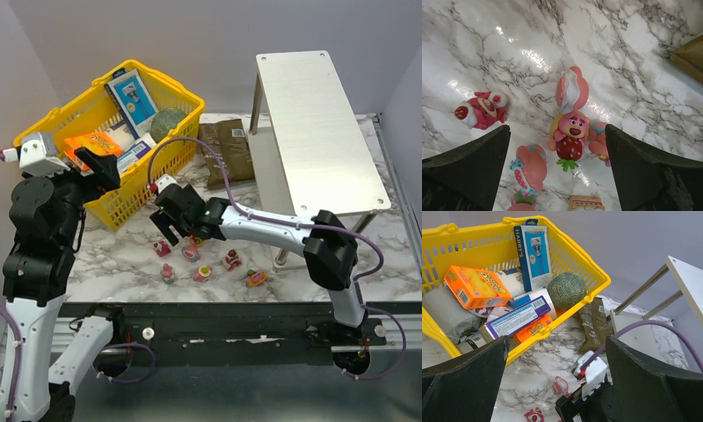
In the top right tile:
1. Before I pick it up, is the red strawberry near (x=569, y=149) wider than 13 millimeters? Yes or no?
Yes
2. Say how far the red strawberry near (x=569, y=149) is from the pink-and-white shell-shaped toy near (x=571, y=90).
distance from the red strawberry near (x=569, y=149) to the pink-and-white shell-shaped toy near (x=571, y=90) is roughly 68 millimeters
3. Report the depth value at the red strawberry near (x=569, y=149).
In this image, the depth of the red strawberry near (x=569, y=149) is roughly 196 millimeters.
